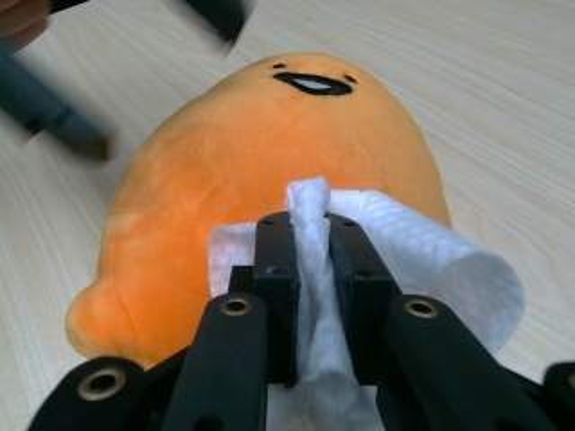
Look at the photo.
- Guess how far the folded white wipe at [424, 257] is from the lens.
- 9.6 cm.
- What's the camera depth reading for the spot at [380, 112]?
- 12.5 cm.
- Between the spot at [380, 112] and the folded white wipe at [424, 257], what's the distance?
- 5.1 cm.
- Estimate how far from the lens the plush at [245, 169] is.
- 10.0 cm.
